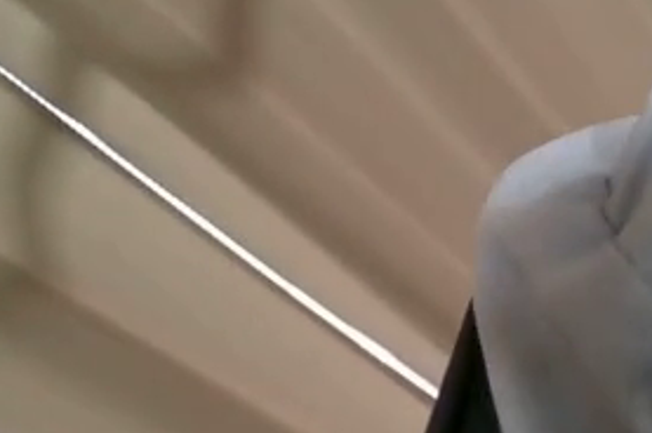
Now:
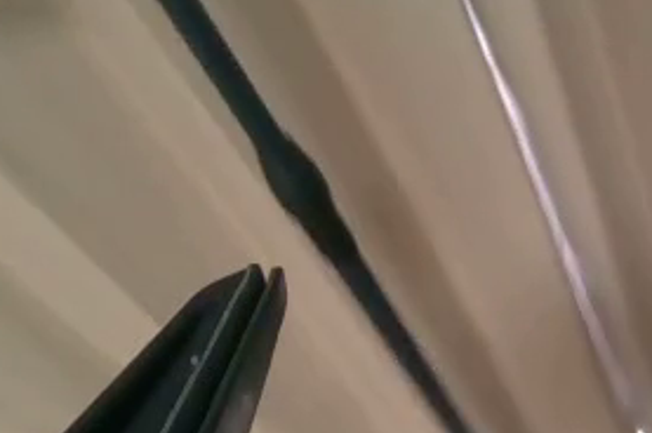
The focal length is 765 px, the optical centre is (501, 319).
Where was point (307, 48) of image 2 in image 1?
[149, 365]
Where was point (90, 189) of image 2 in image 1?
out of view
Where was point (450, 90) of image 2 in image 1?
[295, 347]
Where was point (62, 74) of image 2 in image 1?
out of view
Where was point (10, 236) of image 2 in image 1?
out of view
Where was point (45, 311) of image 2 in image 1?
out of view
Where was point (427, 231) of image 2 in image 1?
out of view
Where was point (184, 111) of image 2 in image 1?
out of view
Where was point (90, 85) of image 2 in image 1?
out of view
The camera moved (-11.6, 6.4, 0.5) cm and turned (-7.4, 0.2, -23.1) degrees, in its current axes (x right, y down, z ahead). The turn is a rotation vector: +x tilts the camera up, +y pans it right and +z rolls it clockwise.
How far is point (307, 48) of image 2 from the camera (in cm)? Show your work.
Match in image 1: (149, 365)
Lens distortion: small
With the camera's turn undone = (149, 365) rotated by (7.4, -0.2, 23.1) degrees = (172, 124)
Shift in x = 172 − 307 = -135 px
Pixels from centre = 172 − 501 = -329 px
Depth = (focal length × move right − pixels from centre × move ahead) ÷ shift = (765 × (-11.6) − (-329) × 0.5) ÷ (-135) = (-8874 − (-164.5)) ÷ (-135) = -8709.5 ÷ (-135) = 64.5 cm
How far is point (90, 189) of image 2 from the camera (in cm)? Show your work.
Match in image 1: out of view, so can't triangulate
Depth ≈ 62.5 cm
